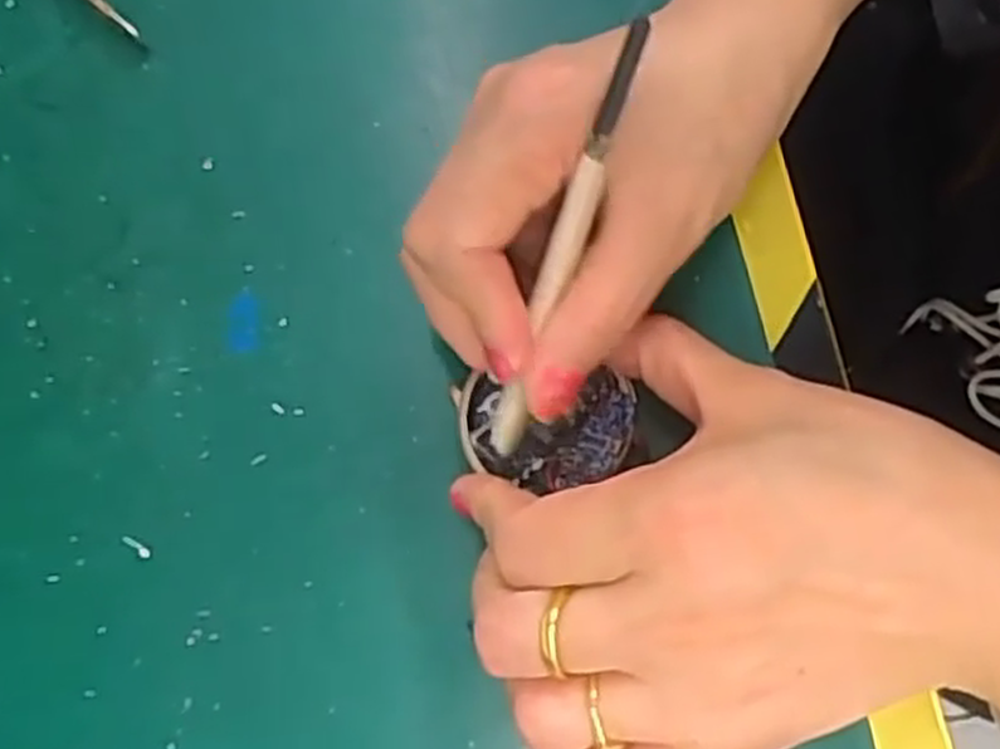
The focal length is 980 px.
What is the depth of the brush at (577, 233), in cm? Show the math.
Edges: (638, 17), (500, 454)
True size across the view ≈ 10.4 cm
Size in pixels = √((638 − 500)² + (454 − 17)²) = 458 px
Distance = focal length × true size / size in pixels = 980 × 10.4 / 458 = 22.3 cm
